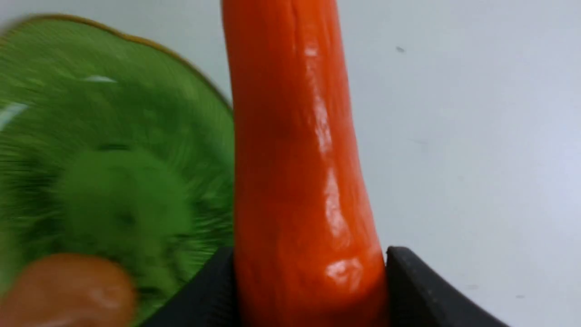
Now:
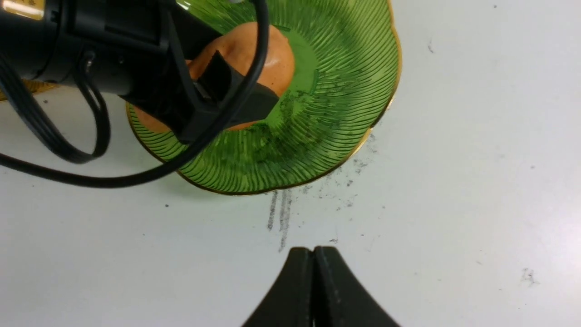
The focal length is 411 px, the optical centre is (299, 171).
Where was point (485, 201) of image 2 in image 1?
out of view
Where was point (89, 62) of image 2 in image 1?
moved
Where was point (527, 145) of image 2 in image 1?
[536, 265]
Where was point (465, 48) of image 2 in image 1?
[424, 128]
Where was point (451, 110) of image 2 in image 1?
[418, 227]
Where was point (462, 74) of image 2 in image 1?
[425, 169]
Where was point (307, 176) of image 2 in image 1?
out of view
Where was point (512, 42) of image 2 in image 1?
[493, 105]
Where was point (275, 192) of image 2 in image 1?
out of view
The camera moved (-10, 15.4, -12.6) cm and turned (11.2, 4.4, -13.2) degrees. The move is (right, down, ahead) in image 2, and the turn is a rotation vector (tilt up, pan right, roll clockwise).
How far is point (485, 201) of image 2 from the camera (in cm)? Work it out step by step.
In image 1: out of view, so can't triangulate
Depth by eye ≈ 35.7 cm
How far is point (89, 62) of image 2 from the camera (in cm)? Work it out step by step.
In image 1: it moved, so can't triangulate
Depth by eye ≈ 20.6 cm
